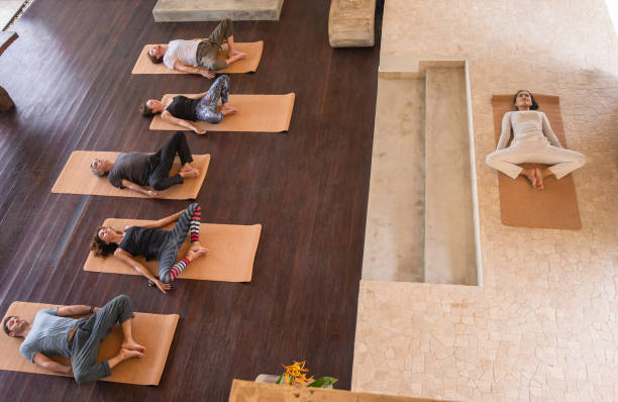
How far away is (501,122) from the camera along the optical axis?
3.37 m

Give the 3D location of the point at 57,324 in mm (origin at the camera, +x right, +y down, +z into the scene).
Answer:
(-1771, 870, 3039)

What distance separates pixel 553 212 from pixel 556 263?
0.37m

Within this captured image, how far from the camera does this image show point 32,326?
3105mm

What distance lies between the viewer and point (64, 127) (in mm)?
4457

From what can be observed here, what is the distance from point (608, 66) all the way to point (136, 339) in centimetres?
429

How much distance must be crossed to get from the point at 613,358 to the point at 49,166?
4752mm

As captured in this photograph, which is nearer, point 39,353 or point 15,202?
point 39,353

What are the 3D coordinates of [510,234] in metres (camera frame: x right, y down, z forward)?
(1.36, 0.23, 2.91)

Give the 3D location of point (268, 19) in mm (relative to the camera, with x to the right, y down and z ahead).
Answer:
(-471, -2088, 4980)

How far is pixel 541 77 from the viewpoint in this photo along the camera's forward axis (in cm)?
357

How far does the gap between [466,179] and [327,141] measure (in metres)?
1.24

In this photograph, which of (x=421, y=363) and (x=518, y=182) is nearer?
(x=421, y=363)

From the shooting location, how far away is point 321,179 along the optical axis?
3.68m

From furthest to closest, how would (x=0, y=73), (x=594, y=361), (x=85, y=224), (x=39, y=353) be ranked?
1. (x=0, y=73)
2. (x=85, y=224)
3. (x=39, y=353)
4. (x=594, y=361)

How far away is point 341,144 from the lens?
385 cm

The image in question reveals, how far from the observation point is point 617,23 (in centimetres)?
380

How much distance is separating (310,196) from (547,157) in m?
1.78

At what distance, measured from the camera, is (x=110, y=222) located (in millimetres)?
3709

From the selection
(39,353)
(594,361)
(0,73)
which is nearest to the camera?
(594,361)

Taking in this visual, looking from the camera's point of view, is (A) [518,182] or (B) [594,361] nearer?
(B) [594,361]

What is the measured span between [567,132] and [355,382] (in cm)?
240

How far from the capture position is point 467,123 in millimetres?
3627
